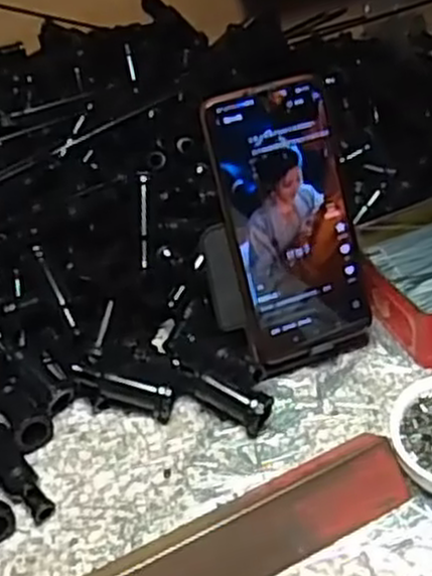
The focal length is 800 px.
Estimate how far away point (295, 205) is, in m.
0.479
